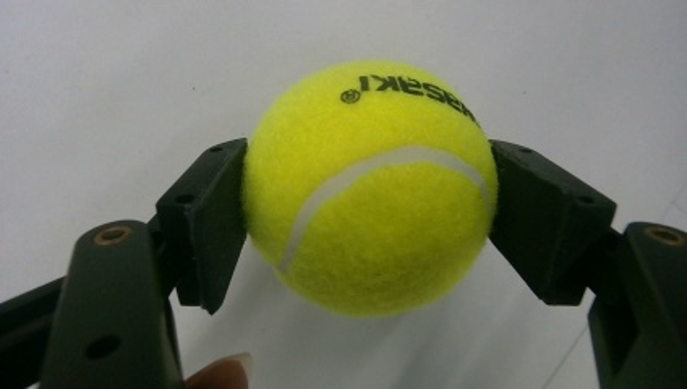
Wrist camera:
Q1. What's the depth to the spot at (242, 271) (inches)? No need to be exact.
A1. 5 inches.

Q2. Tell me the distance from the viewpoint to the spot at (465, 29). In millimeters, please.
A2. 162 millimeters.

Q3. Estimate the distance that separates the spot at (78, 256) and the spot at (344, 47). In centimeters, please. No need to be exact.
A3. 13 centimeters.

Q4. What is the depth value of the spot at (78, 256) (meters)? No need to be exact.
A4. 0.06 meters.

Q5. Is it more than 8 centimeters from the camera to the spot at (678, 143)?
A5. Yep.

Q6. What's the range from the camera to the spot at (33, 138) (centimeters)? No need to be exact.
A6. 14 centimeters.

